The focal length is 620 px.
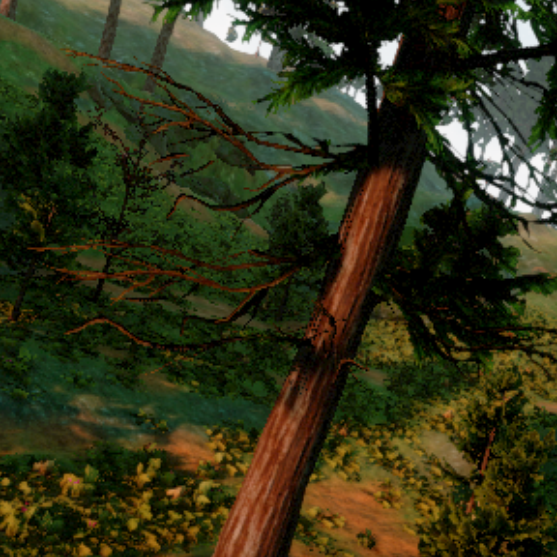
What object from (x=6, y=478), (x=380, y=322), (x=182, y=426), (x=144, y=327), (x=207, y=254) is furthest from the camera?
(x=207, y=254)

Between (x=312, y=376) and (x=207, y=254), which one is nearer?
(x=312, y=376)

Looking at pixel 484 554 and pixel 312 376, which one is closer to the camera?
pixel 312 376

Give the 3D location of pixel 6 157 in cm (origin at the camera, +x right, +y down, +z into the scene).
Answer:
(-781, -332, 2190)

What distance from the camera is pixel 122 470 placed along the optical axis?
12.0 meters

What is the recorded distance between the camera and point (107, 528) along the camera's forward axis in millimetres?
9680

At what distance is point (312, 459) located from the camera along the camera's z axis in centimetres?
521

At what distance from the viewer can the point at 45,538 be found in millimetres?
8968

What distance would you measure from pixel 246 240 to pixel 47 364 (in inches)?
933

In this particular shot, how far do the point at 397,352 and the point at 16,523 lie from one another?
18562 millimetres

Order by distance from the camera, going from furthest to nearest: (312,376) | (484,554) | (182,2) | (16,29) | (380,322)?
(16,29) → (380,322) → (484,554) → (312,376) → (182,2)

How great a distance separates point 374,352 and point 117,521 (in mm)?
16284

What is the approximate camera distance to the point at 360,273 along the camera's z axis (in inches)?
203

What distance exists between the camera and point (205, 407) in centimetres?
1549

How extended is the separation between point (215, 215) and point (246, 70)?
161 feet

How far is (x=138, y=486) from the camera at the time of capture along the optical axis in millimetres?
11541

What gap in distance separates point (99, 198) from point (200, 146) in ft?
73.6

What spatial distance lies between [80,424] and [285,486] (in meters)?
9.00

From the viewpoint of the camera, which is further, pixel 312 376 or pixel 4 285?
pixel 4 285

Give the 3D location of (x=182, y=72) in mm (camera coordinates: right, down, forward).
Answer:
(-9113, -21182, 75322)

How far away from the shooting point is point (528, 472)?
6166mm

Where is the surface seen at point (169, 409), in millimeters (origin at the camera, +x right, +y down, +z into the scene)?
(-2402, 3089, 14788)

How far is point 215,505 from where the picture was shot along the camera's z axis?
11400mm
